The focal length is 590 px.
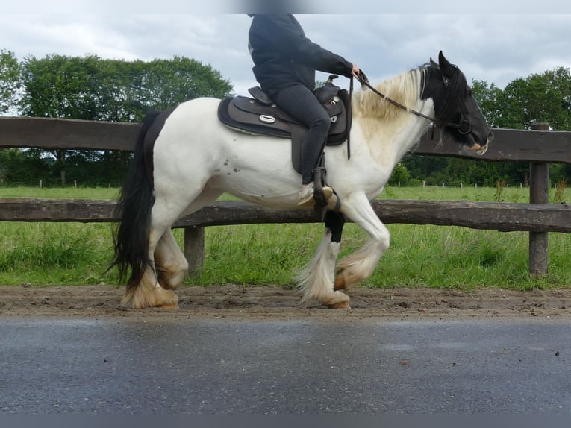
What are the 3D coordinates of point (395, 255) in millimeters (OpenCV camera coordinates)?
(1392, 522, 7441)

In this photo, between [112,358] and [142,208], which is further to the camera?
[142,208]

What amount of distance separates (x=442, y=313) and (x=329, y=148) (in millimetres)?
1728

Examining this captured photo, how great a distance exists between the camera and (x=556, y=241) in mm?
8099

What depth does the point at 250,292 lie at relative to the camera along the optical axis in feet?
19.9

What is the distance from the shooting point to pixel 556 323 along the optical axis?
14.6 ft

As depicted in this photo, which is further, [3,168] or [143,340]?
[3,168]

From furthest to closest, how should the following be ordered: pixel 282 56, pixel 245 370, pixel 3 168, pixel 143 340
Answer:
pixel 3 168
pixel 282 56
pixel 143 340
pixel 245 370

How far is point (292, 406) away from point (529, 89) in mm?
64212

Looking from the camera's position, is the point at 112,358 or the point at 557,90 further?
the point at 557,90

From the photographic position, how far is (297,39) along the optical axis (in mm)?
5246

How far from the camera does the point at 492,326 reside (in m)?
4.29

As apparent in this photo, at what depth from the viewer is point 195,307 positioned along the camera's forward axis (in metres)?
5.41

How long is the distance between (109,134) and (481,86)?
67516mm

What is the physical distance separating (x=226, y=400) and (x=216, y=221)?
4.04 meters

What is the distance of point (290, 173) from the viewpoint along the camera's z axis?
5.26 m

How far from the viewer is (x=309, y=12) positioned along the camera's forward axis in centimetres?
205

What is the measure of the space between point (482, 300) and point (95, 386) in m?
4.02

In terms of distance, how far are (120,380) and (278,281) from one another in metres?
3.66

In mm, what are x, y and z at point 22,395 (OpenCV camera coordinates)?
(-1210, 835, 2714)

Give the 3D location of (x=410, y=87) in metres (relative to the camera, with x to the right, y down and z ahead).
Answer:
(1.20, -1.22, 5.69)

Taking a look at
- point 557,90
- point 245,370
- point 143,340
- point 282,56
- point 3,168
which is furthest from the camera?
point 557,90

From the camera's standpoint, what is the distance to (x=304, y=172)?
16.9ft
